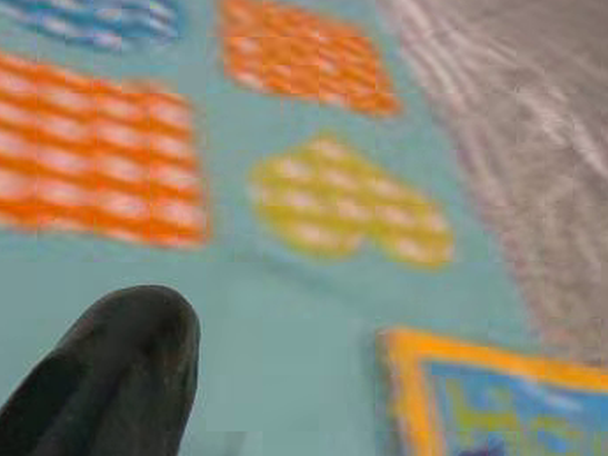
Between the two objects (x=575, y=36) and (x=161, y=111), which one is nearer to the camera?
(x=161, y=111)

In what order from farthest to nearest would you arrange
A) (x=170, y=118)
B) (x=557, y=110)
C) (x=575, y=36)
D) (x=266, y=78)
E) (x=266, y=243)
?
(x=575, y=36), (x=557, y=110), (x=266, y=78), (x=170, y=118), (x=266, y=243)

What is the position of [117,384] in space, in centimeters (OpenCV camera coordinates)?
(-1.9, 1.6, 7.5)

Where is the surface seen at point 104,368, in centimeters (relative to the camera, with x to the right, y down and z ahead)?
(-2.0, 1.5, 7.6)

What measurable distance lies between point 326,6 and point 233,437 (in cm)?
46.4

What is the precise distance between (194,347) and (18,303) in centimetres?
22.0

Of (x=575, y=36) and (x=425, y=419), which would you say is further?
(x=575, y=36)

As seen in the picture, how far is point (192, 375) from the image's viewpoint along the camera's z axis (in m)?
0.102

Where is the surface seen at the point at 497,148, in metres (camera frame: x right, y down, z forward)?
(0.157, -0.064, 0.572)

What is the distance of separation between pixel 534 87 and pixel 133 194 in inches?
18.45

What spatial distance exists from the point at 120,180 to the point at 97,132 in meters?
0.039

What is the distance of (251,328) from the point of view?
0.323 metres

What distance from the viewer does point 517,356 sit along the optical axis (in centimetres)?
36.9

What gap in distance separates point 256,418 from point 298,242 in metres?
0.127

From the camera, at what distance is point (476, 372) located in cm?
34.8

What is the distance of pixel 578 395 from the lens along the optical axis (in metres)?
0.365

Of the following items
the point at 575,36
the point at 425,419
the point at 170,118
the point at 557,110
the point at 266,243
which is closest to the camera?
the point at 425,419

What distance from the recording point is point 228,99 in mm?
473

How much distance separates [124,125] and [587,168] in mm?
398

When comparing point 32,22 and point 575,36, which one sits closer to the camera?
point 32,22

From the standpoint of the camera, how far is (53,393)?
7.1 centimetres

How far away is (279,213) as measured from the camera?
0.403m

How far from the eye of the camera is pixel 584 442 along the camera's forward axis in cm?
33.8
